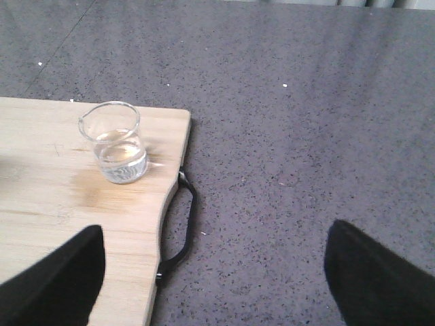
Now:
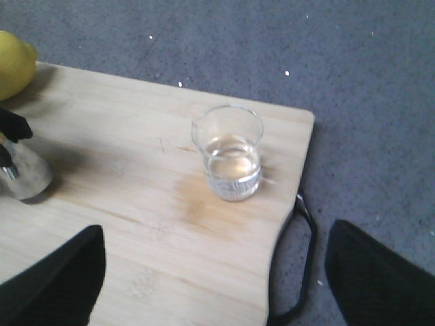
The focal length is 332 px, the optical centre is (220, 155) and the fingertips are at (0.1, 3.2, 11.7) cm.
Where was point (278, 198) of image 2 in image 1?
[163, 175]
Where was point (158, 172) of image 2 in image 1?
[54, 172]
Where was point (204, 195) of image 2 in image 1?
[99, 183]
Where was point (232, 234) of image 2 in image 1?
[126, 208]
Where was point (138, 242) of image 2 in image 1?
[40, 229]
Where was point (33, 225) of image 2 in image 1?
out of view
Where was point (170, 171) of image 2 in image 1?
[66, 169]
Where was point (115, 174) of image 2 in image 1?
[11, 179]
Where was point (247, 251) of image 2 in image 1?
[140, 218]
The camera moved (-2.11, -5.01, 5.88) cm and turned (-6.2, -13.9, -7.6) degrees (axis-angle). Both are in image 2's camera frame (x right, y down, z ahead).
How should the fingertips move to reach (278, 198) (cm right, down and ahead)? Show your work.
In image 1: (163, 175)
Lens distortion: small
Without the rotation = (163, 175) rotated by (6.2, 13.9, 7.6) degrees = (244, 137)
Disparity in y = 137 - 198 = -61 px
Pixels from centre = 137 - 155 = -18 px
Depth = (focal length · move down - pixels from centre · move ahead) / disparity = (332 · (-5.01) - (-18) · 5.88) / (-61) = (-1663.32 - (-105.84)) / (-61) = -1557.48 / (-61) = 25.5 cm
Right of the camera = (x - centre x) · depth / focal length = (278 - 220) · 25.5 / 332 = 4.5 cm
Down from the camera = (y - centre y) · depth / focal length = (198 - 155) · 25.5 / 332 = 3.3 cm
Offset = (right, down, depth) - fingertips = (4.5, 3.3, 25.5) - (0.1, 3.2, 11.7) = (4.4, 0.1, 13.8) cm
Would closing now pinch that exact spot? no
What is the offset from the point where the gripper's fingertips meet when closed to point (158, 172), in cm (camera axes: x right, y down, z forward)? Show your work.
In image 1: (54, 172)
Lens distortion: small
Without the rotation = (54, 172) rotated by (6.2, 13.9, 7.6) degrees = (146, 121)
Disparity in y = 121 - 172 = -51 px
Pixels from centre = 121 - 155 = -34 px
Depth = (focal length · move down - pixels from centre · move ahead) / disparity = (332 · (-5.01) - (-34) · 5.88) / (-51) = (-1663.32 - (-199.92)) / (-51) = -1463.4 / (-51) = 28.7 cm
Right of the camera = (x - centre x) · depth / focal length = (158 - 220) · 28.7 / 332 = -5.4 cm
Down from the camera = (y - centre y) · depth / focal length = (172 - 155) · 28.7 / 332 = 1.5 cm
Offset = (right, down, depth) - fingertips = (-5.4, 1.5, 28.7) - (0.1, 3.2, 11.7) = (-5.5, -1.7, 17.0) cm
Would closing now pinch that exact spot? no
